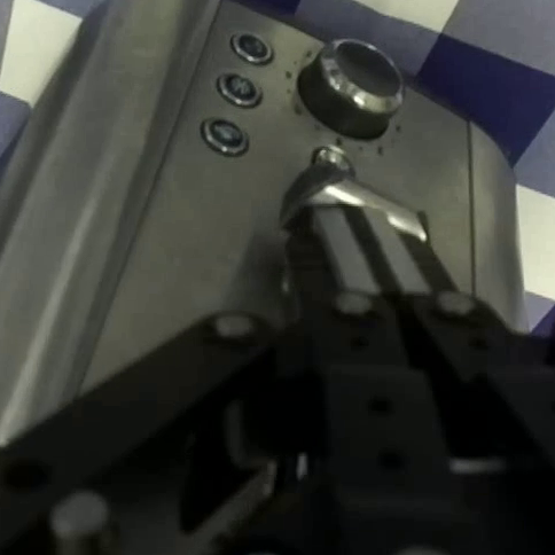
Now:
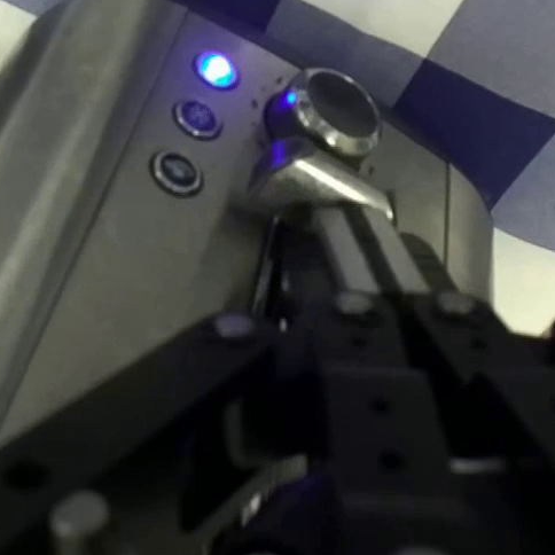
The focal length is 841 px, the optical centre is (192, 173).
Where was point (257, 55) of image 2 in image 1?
[288, 33]
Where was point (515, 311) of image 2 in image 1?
[538, 274]
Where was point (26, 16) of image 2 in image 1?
[74, 19]
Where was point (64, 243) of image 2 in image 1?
[138, 201]
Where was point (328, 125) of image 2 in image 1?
[357, 87]
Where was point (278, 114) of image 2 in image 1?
[310, 82]
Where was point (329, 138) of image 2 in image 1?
[358, 98]
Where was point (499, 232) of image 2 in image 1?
[521, 187]
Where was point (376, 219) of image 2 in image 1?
moved
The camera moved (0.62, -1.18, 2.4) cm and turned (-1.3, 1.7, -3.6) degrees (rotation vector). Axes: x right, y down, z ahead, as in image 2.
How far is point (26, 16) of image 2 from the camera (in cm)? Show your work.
In image 1: (74, 19)
Lens distortion: small
Corrected for the turn = (74, 19) rotated by (1.3, -1.7, 3.6) degrees = (58, -10)
Disparity in x = 58 - 26 = 32 px
Pixels from centre = 58 - 192 = -134 px
Depth = (focal length · move right - pixels from centre · move ahead) / disparity = (841 · 0.62 - (-134) · 2.4) / 32 = (521.42 - (-321.6)) / 32 = 843.02 / 32 = 26.3 cm
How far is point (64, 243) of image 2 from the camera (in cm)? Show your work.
In image 1: (138, 201)
Lens distortion: small
Corrected for the turn = (138, 201) rotated by (1.3, -1.7, 3.6) degrees = (112, 178)
Disparity in y = 178 - 243 = -65 px
Pixels from centre = 178 - 173 = 5 px
Depth = (focal length · move down - pixels from centre · move ahead) / disparity = (841 · (-1.18) - 5 · 2.4) / (-65) = (-992.38 - 12) / (-65) = -1004.38 / (-65) = 15.5 cm
